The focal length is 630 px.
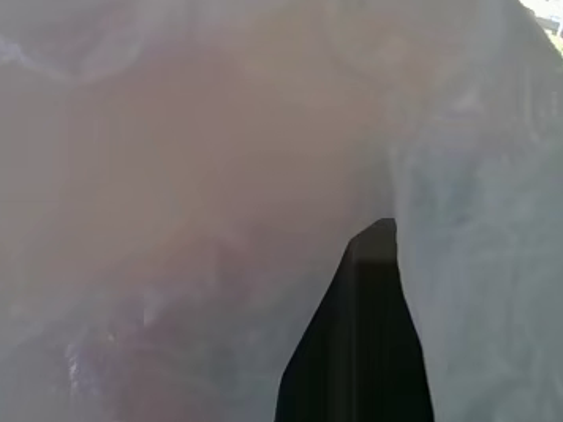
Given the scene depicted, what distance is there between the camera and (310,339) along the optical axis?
0.232ft

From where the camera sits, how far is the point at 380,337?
66mm

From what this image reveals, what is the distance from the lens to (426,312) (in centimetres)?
6.8

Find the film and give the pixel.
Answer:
(158, 211)

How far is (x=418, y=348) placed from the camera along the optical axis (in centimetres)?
6.6

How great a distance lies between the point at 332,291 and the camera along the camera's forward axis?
0.240 ft
